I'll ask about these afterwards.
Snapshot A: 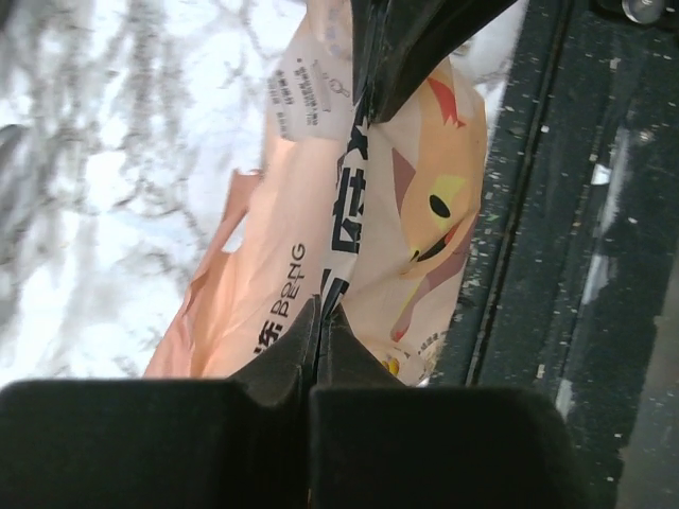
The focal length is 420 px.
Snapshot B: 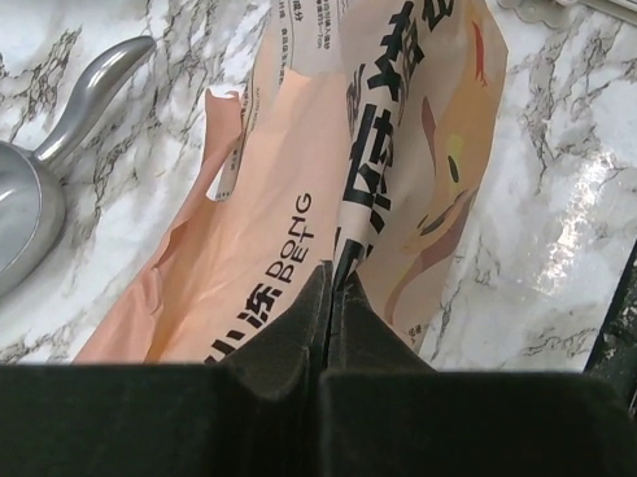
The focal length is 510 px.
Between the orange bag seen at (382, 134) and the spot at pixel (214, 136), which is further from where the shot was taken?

The spot at pixel (214, 136)

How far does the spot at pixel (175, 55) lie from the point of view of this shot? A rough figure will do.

Approximately 334 millimeters

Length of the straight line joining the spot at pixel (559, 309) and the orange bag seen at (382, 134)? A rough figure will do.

Approximately 201 millimeters

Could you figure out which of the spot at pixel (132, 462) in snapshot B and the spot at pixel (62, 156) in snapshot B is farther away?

The spot at pixel (62, 156) in snapshot B

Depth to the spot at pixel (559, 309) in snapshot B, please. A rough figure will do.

Approximately 274 millimeters

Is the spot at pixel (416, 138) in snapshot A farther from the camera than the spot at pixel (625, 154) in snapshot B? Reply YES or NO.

NO

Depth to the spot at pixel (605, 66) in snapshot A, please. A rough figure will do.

Approximately 313 millimeters

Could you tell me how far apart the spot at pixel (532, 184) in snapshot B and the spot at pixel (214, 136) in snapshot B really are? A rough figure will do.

Approximately 181 millimeters

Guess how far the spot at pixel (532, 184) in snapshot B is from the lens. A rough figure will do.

Approximately 287 millimeters

